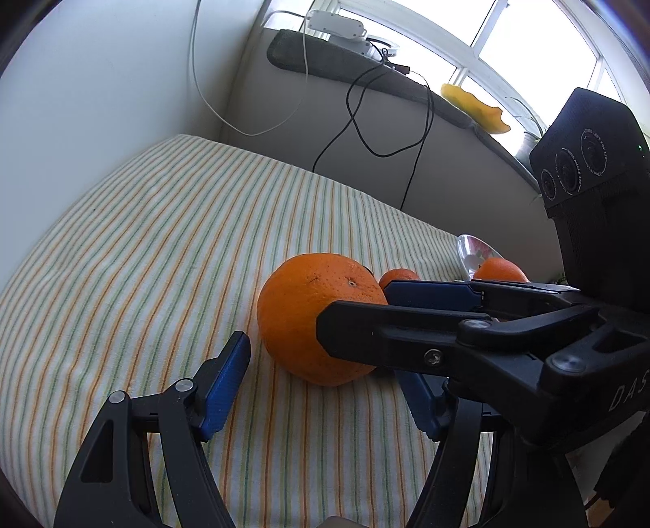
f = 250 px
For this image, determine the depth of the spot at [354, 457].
around 104mm
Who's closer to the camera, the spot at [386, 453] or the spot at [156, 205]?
the spot at [386, 453]
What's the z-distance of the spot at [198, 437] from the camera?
around 58mm
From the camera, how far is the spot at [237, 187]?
around 223mm
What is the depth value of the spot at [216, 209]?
around 192mm
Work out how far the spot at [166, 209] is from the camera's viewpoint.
around 170mm
